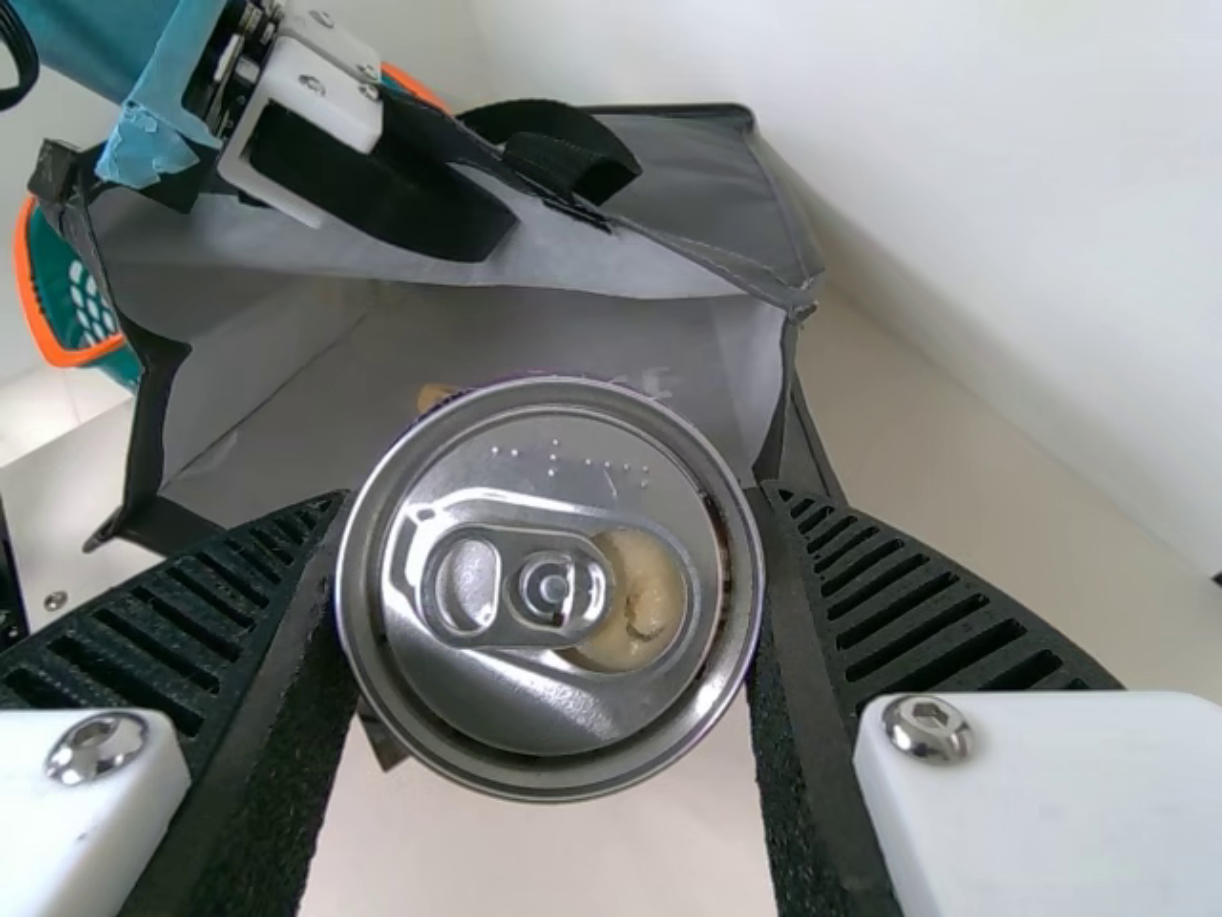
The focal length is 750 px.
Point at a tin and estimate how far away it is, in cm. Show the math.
Pixel: (548, 587)
Opposite edges: (337, 589), (762, 589)
Apparent span = 762 − 337 = 425 px
Physical span ≈ 5.5 cm
Distance = focal length × physical span / apparent span = 750 × 5.5 / 425 = 9.7 cm
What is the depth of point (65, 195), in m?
0.226
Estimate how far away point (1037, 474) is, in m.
0.464
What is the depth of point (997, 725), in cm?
6.4
